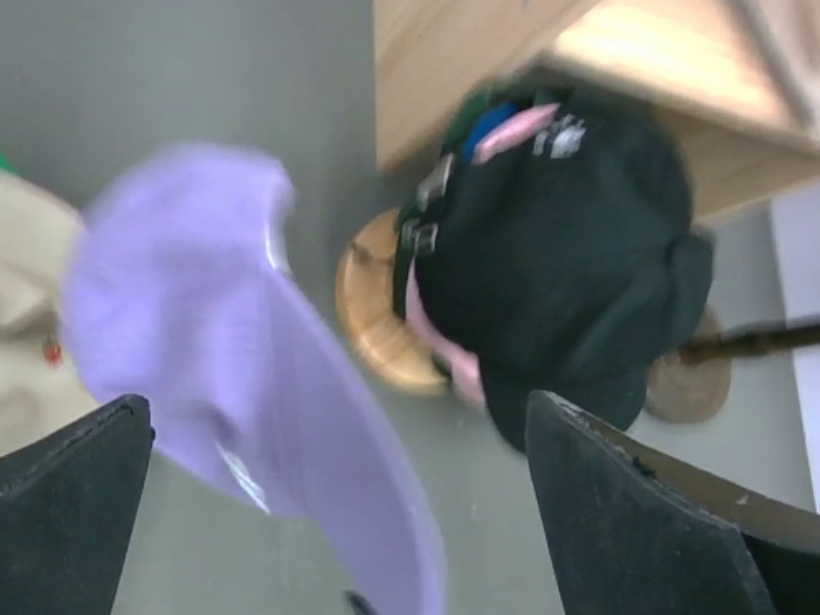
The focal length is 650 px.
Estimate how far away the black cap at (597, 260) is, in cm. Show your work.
Real span ~ 15.6 cm
Edges: (449, 339), (692, 211)
Span in the image = sqrt((692 - 449)**2 + (339 - 211)**2) = 275 px
Depth = focal length * real span / span in the image = 650 * 15.6 / 275 = 36.9 cm
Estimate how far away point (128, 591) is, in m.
0.439
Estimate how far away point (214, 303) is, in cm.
23.1
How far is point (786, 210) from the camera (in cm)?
84.4
